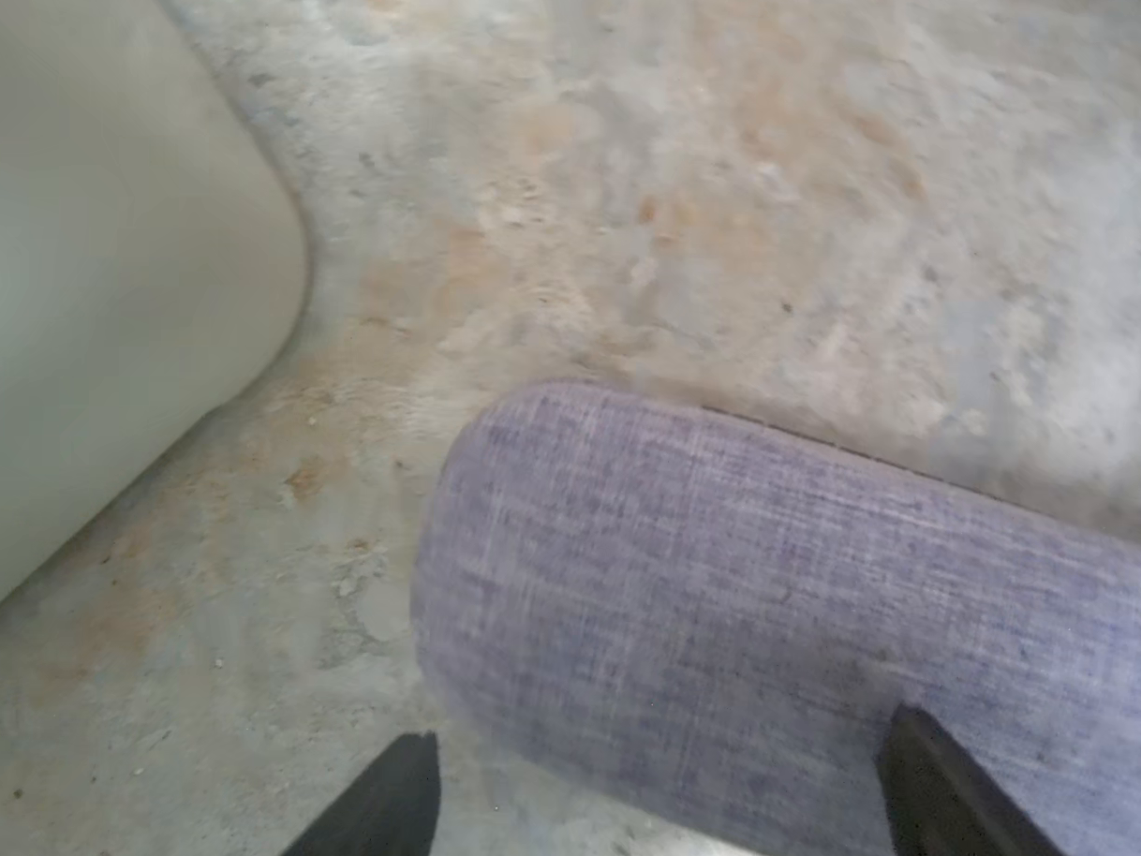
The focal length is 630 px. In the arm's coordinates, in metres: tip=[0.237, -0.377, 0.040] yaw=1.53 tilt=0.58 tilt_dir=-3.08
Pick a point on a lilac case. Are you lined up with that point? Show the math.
Lilac case: pixel (907, 587)
Going straight down, the gripper lands at: (665, 742)
Gap right in the picture ~ 0.039 m
Gap up in the picture ~ 0.022 m
Picture right, in the arm's axes = (cos(yaw), sin(yaw)) = (cos(1.53), sin(1.53)) = (0.041, 0.999)
Picture up, in the arm's axes = (-sin(yaw), cos(yaw)) = (-0.999, 0.041)
Move = gap right * picture right + gap up * picture up = 0.039 * (0.041, 0.999) + 0.022 * (-0.999, 0.041) = (-0.020, 0.040) m
Goal = tip + move = (0.237, -0.377) + (-0.020, 0.040) = (0.217, -0.337) m
Length of the move = sqrt((-0.020)**2 + 0.040**2) = 0.045 m
Lined up (within 0.02 m)? 0.045 >= 0.02, so no
